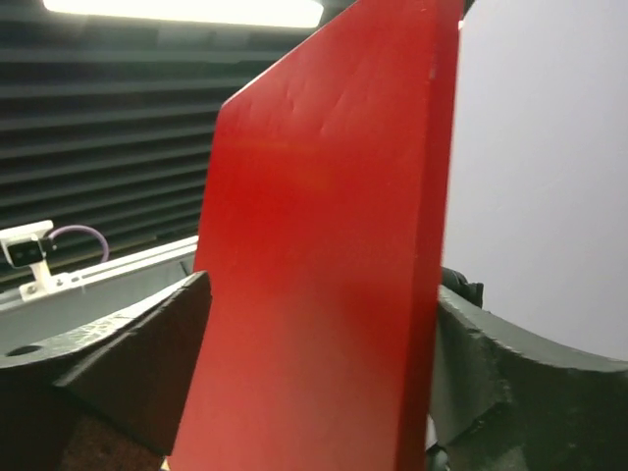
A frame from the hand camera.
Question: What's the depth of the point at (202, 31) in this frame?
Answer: 206.4 cm

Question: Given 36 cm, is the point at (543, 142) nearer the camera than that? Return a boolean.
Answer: False

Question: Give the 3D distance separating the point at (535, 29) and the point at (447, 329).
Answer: 55.0 cm

